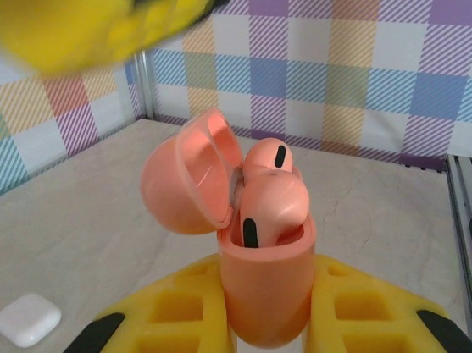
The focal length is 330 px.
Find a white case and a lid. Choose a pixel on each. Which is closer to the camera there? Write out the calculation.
White case: pixel (27, 319), depth ~ 33.7 cm
Lid: pixel (182, 184), depth ~ 5.7 cm
Depths: 5.7 < 33.7
Closer: lid
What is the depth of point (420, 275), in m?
0.41
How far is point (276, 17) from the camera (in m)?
0.69
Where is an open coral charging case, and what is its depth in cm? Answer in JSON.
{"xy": [267, 295], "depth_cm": 6.3}
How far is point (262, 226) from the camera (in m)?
0.07
